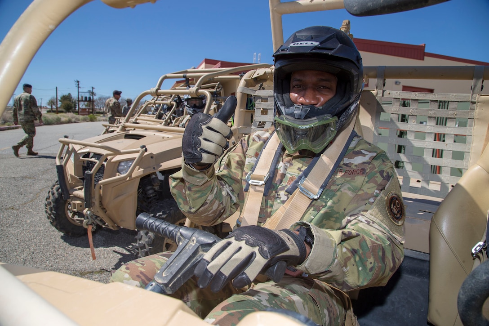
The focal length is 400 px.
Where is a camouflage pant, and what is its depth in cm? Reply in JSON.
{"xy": [243, 299], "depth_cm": 89.1}
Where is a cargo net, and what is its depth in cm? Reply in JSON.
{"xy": [426, 138], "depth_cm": 132.5}
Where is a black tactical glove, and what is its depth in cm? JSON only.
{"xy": [250, 256], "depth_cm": 75.6}
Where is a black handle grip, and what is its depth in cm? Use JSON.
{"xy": [157, 226], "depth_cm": 85.8}
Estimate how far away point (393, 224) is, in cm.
98.5
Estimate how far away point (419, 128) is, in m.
1.32
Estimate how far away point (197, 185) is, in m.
1.08
